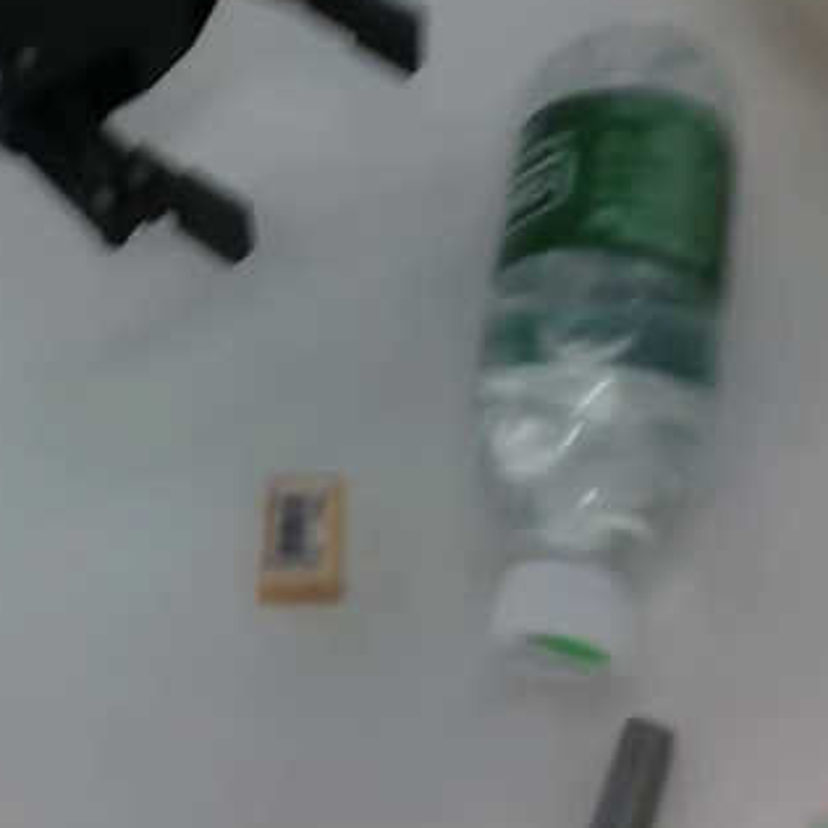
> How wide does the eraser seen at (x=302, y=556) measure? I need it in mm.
22mm.
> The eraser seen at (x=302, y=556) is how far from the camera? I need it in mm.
414mm.
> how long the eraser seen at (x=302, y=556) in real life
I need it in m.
0.034m.
